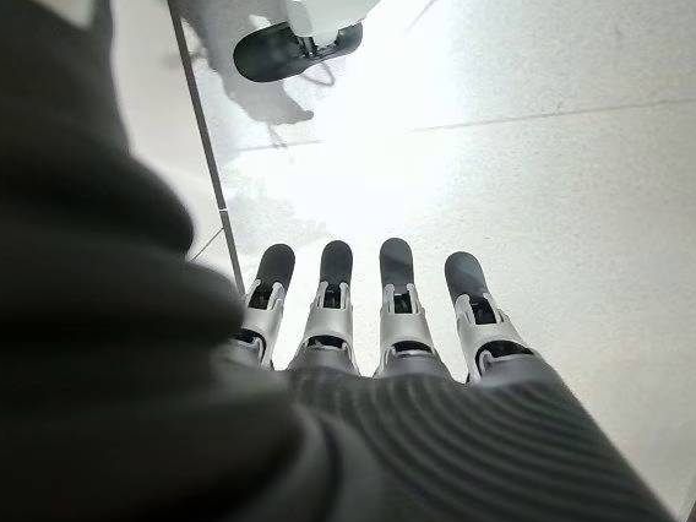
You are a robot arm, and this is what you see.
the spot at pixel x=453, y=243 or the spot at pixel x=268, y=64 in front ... the spot at pixel x=268, y=64
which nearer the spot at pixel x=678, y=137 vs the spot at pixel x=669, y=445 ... the spot at pixel x=678, y=137
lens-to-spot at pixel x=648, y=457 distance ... 820 millimeters
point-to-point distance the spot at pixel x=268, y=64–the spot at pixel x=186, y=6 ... 133 millimeters
